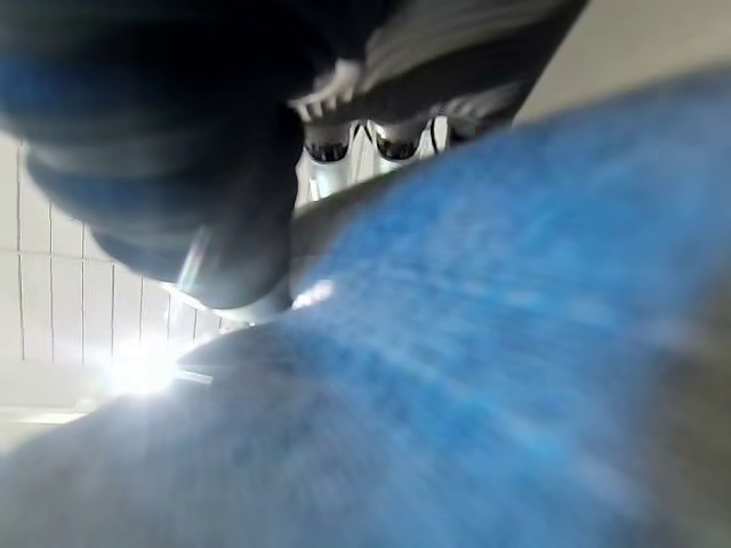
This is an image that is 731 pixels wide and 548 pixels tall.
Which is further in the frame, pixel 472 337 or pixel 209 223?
pixel 209 223

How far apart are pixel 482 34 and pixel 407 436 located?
0.317ft

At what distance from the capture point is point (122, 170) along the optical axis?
70 mm

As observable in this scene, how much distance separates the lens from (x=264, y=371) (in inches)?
2.59

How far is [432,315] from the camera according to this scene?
6.2 cm

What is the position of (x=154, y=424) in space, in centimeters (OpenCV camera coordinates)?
(-3.1, 2.1, 5.8)

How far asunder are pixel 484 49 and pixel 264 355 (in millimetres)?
94

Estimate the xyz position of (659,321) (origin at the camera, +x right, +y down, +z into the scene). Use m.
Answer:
(0.037, 0.004, 0.043)

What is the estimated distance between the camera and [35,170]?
7.2 centimetres

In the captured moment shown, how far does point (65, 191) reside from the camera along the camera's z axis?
0.073 meters

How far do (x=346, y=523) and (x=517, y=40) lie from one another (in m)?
0.115

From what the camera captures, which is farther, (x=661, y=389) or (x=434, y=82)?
(x=434, y=82)

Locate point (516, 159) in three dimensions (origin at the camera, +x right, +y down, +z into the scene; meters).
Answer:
(0.032, -0.025, 0.068)

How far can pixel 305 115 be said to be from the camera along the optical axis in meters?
0.102

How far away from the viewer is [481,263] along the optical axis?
6.3 centimetres

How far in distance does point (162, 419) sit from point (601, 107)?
3.55 inches

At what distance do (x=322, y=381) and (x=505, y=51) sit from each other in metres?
0.098

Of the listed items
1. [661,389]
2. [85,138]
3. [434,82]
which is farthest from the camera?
[434,82]

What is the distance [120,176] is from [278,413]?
2.20 inches

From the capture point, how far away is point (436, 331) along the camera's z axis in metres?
0.060

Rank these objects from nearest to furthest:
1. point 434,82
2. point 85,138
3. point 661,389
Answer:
point 661,389 < point 85,138 < point 434,82

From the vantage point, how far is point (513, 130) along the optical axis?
0.075 metres
